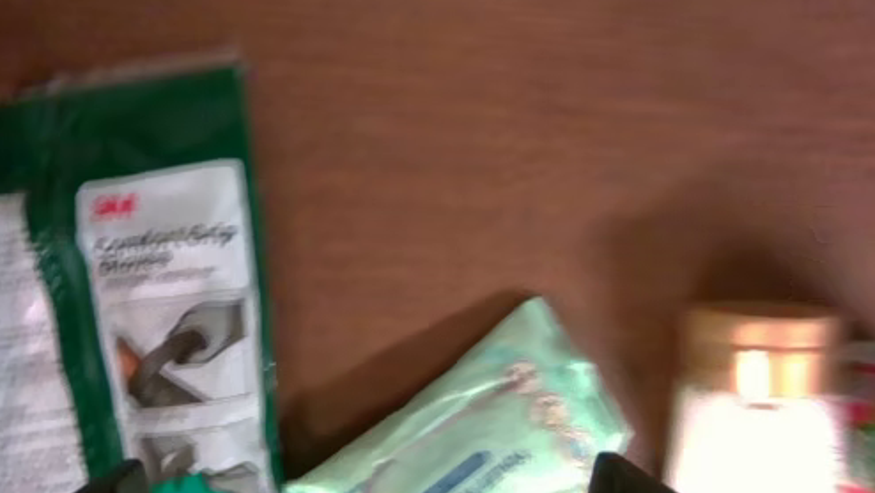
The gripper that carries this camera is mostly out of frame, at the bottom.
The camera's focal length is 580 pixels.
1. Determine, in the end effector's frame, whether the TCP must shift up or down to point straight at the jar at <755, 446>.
down
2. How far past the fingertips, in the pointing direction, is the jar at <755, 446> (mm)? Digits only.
80
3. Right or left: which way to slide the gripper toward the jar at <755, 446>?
right
